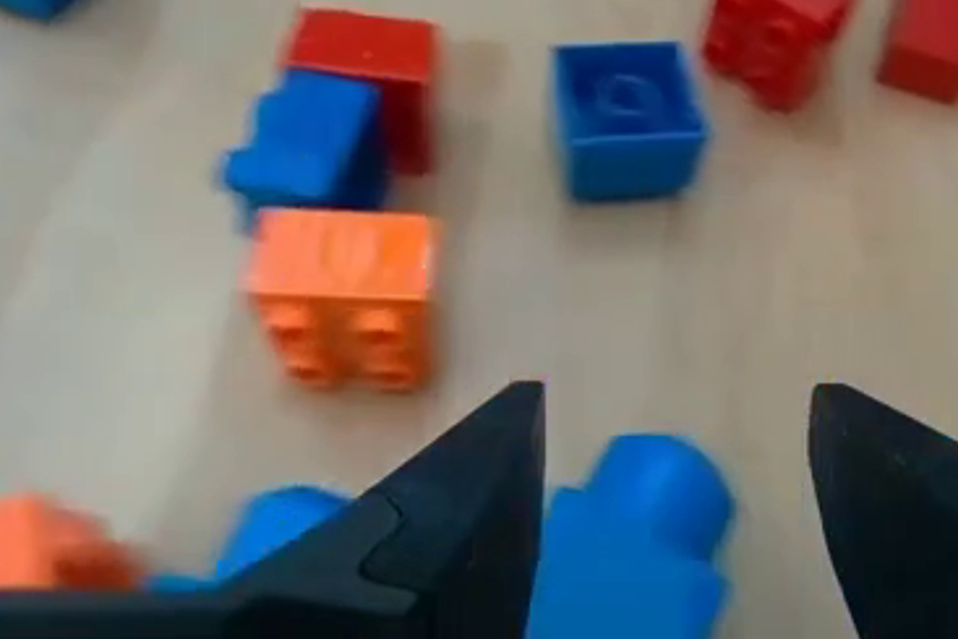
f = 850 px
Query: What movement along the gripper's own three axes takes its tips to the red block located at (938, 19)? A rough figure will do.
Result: Right by 84 millimetres, up by 46 millimetres and forward by 151 millimetres.
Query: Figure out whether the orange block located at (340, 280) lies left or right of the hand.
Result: Left.
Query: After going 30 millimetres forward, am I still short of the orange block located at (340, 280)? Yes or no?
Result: Yes.
